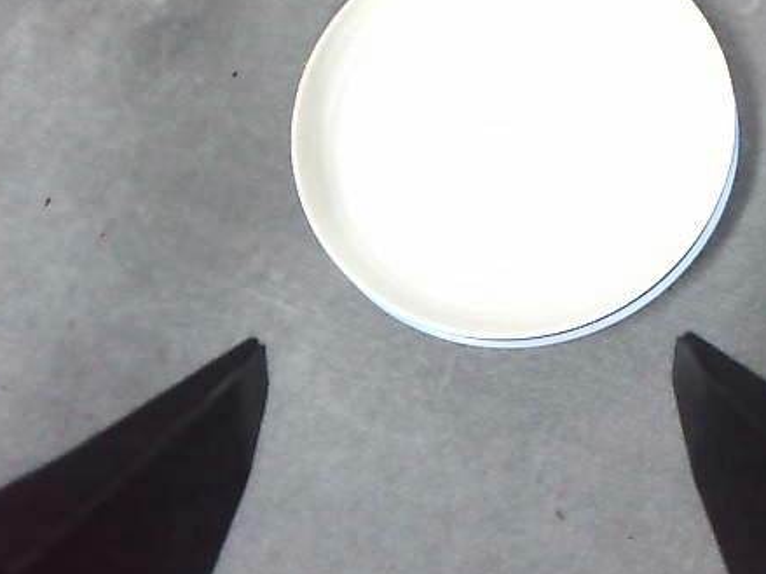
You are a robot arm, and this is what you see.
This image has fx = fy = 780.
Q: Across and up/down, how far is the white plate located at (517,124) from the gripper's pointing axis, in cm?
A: Move 2.4 cm right and 4.7 cm down.
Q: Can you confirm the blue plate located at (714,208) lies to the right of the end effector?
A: Yes.
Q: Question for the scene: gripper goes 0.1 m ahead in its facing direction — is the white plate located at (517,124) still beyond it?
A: Yes.
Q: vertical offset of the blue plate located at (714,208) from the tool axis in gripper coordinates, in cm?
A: It's 6.3 cm down in the gripper's frame.
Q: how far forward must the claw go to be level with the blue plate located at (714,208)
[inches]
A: Approximately 8.0 in.
